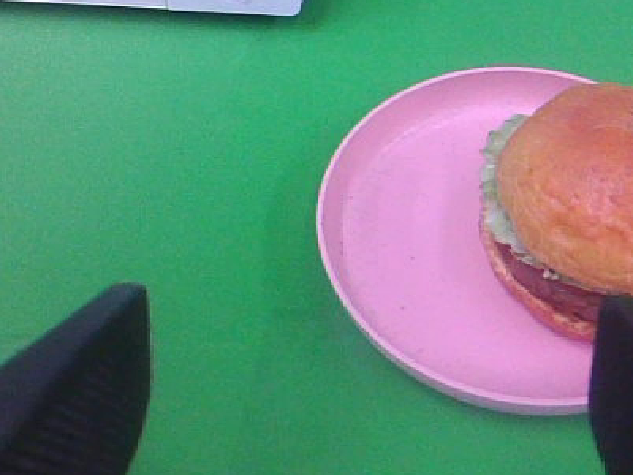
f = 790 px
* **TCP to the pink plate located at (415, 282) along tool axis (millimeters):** 240
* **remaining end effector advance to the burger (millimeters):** 184
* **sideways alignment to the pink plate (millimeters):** 23 right
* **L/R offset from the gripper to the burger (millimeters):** 95 right
